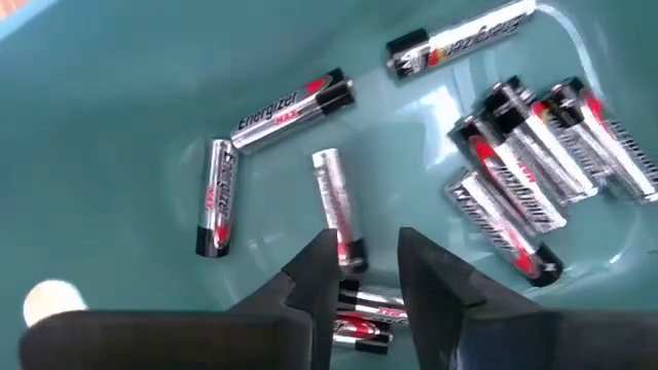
- does the gripper's pointing line pass within 1in of the stray battery at (x=323, y=97)
A) Yes
B) No
- B) No
- does the gripper's pointing line pass within 2in of the silvery battery at (x=327, y=168)
A) Yes
B) No
- A) Yes
- does the gripper's pointing line pass within 1in of the silver battery at (x=220, y=169)
A) No
B) Yes
- A) No
- What distance along the pointing axis separates the jaws from the silver battery at (x=220, y=169)?
- 1.3in.
- How far is the silvery battery at (x=327, y=168) from where the picture was taken?
A) 5.1in
B) 3.2in
- A) 5.1in
